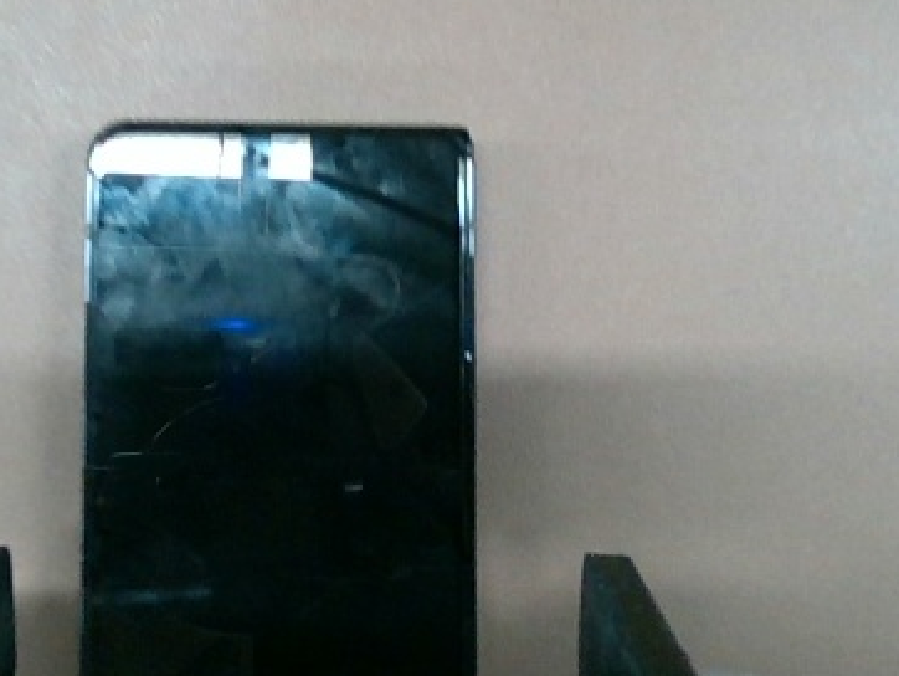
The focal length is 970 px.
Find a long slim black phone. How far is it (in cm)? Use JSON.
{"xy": [279, 465], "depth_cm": 16.4}
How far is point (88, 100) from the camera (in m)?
0.19
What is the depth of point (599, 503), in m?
0.20
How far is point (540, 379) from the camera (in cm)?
19.5
